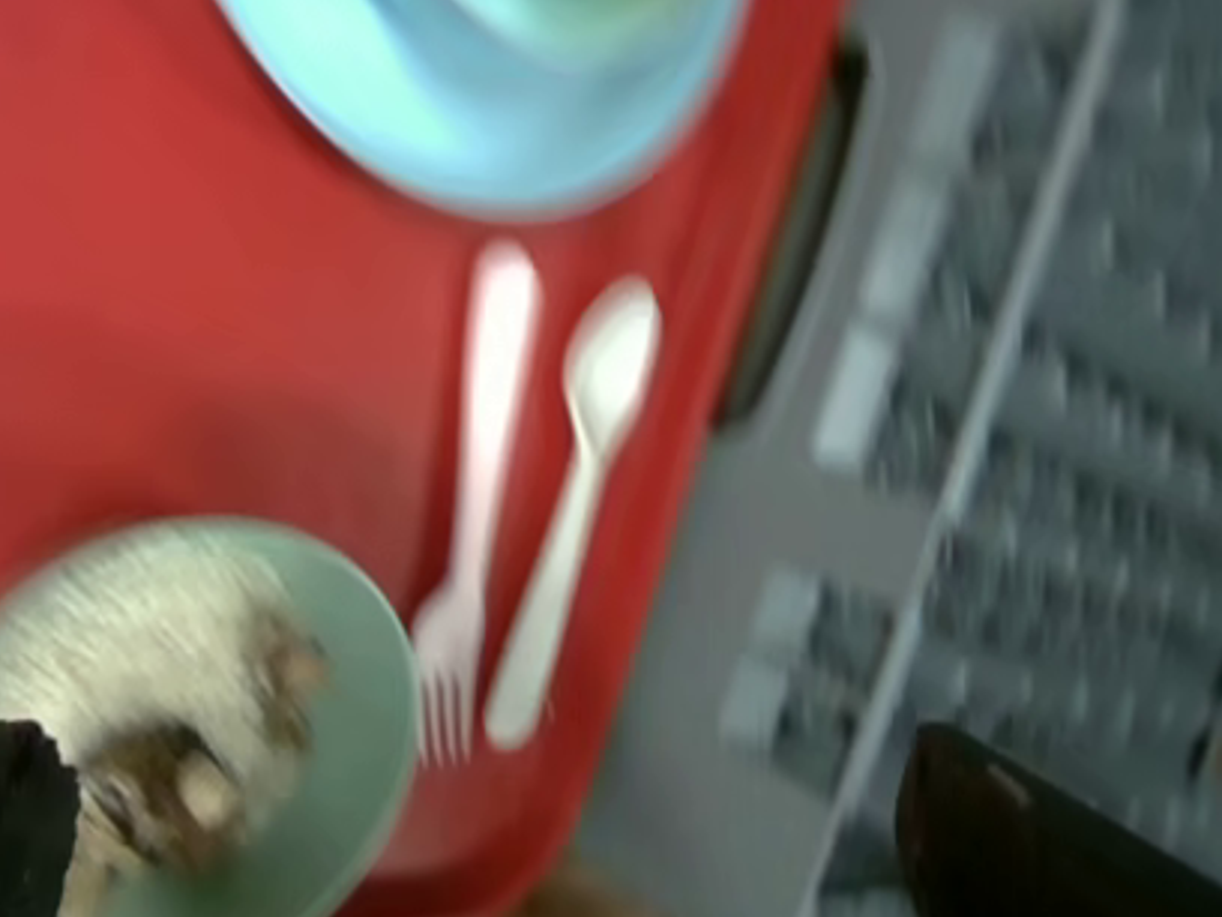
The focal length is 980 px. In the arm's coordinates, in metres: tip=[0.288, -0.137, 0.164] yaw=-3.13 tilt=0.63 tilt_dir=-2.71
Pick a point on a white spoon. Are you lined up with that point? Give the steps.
White spoon: pixel (615, 340)
Spot straight below the gripper: (82, 437)
Gap right in the image: about 0.163 m
Gap up in the image: about 0.014 m
Image right, in the arm's axes = (cos(yaw), sin(yaw)) = (cos(-3.13), sin(-3.13)) = (-1.000, -0.012)
Image up, in the arm's axes = (-sin(yaw), cos(yaw)) = (0.012, -1.000)
Move = gap right * image right + gap up * image up = 0.163 * (-1.000, -0.012) + 0.014 * (0.012, -1.000) = (-0.163, -0.016) m
New position = tip + move = (0.288, -0.137) + (-0.163, -0.016) = (0.125, -0.153) m
Length of the move = sqrt((-0.163)^2 + (-0.016)^2) = 0.164 m
Lined up (within 0.02 m)? 0.164 >= 0.02, so no
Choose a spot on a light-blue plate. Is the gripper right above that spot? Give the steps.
Light-blue plate: pixel (507, 139)
Spot straight below the gripper: (82, 437)
Gap right in the image: about 0.121 m
Gap up in the image: about 0.076 m
Image right, in the arm's axes = (cos(yaw), sin(yaw)) = (cos(-3.13), sin(-3.13)) = (-1.000, -0.012)
Image up, in the arm's axes = (-sin(yaw), cos(yaw)) = (0.012, -1.000)
Move = gap right * image right + gap up * image up = 0.121 * (-1.000, -0.012) + 0.076 * (0.012, -1.000) = (-0.120, -0.077) m
New position = tip + move = (0.288, -0.137) + (-0.120, -0.077) = (0.168, -0.214) m
Length of the move = sqrt((-0.120)^2 + (-0.077)^2) = 0.143 m
Lined up (within 0.02 m)? 0.143 >= 0.02, so no
